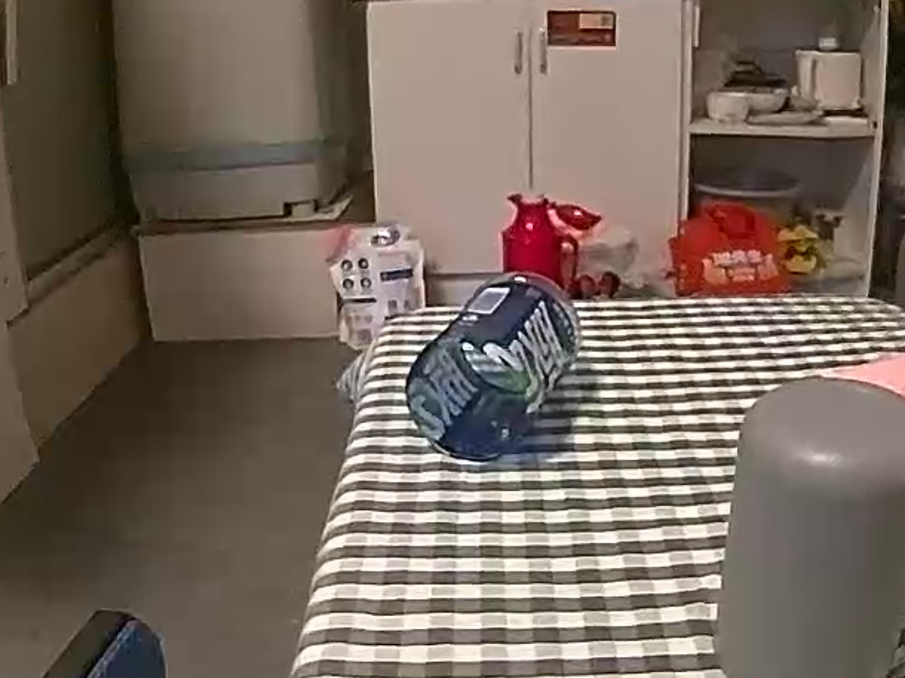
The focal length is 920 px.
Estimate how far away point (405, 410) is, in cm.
52.3
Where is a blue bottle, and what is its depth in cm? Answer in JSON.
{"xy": [497, 361], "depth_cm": 44.2}
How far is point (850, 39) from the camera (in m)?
2.09
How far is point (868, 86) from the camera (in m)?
2.07
